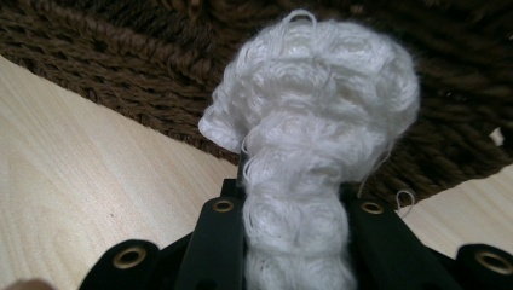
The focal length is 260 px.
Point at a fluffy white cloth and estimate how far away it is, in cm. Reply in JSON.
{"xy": [316, 105], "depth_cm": 6.5}
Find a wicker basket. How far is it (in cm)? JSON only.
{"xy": [139, 53], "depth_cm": 9.5}
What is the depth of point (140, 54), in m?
0.095
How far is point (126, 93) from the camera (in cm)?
13.2
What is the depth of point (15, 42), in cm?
14.4
